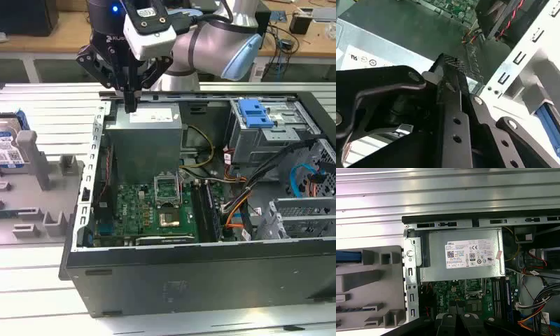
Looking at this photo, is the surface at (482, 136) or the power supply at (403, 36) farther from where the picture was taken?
The power supply at (403, 36)
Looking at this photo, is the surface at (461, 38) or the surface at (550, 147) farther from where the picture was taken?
The surface at (550, 147)
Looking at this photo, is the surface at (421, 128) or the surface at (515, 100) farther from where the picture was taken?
The surface at (515, 100)
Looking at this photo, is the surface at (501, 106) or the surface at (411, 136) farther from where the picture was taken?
The surface at (501, 106)
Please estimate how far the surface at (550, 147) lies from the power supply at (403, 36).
Approximately 40.3 centimetres
